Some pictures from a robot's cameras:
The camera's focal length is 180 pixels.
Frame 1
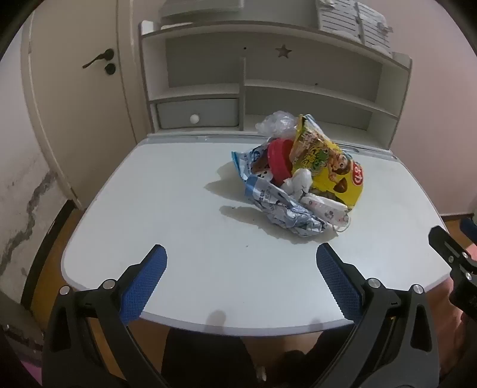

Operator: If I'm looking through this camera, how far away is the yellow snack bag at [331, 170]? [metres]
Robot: approximately 0.237 m
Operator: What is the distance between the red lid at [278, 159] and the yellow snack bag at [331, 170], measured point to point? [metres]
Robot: approximately 0.079 m
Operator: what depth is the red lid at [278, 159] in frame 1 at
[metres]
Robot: approximately 0.263 m
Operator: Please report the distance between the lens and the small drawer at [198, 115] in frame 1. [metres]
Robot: approximately 0.454 m
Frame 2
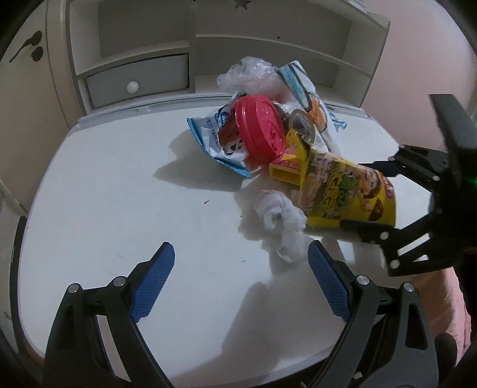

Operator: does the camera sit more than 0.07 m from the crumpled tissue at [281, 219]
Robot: yes
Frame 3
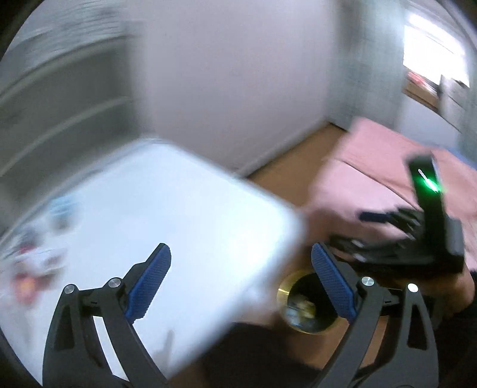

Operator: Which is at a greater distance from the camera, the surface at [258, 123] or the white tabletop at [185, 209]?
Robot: the surface at [258, 123]
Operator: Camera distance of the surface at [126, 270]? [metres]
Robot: approximately 0.173 m
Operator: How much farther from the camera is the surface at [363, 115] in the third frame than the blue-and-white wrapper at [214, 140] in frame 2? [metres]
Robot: 1.916 m
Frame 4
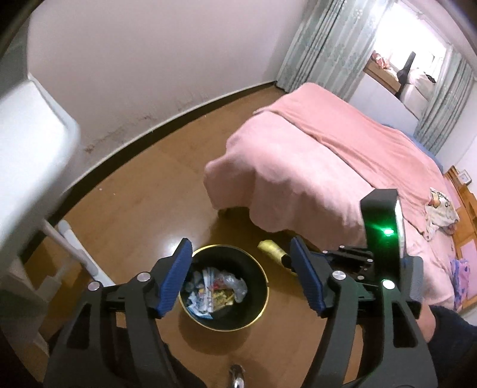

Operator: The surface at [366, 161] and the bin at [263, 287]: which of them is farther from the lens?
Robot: the surface at [366, 161]
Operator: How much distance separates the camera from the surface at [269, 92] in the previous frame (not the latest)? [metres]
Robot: approximately 1.014 m
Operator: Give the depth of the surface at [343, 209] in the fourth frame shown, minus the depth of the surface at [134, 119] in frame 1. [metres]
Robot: -0.153 m
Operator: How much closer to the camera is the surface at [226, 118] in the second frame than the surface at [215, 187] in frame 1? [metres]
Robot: 0.130 m
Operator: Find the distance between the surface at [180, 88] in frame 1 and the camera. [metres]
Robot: approximately 0.476 m
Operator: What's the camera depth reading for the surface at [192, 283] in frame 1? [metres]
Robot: approximately 0.188 m
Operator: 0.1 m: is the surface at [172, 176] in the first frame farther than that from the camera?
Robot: yes
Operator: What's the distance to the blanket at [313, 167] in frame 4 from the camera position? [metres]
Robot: approximately 0.525 m
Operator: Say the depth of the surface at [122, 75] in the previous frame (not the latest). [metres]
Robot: approximately 0.380 m
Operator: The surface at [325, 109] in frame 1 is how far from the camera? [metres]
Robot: approximately 0.528 m
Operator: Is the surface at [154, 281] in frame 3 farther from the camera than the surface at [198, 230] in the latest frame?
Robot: no
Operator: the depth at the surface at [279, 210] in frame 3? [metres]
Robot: approximately 0.257 m
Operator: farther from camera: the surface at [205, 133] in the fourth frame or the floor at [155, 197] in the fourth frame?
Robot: the surface at [205, 133] in the fourth frame
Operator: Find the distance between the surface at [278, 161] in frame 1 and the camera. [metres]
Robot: approximately 0.263 m
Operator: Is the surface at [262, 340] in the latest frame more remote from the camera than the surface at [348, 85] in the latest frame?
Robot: no
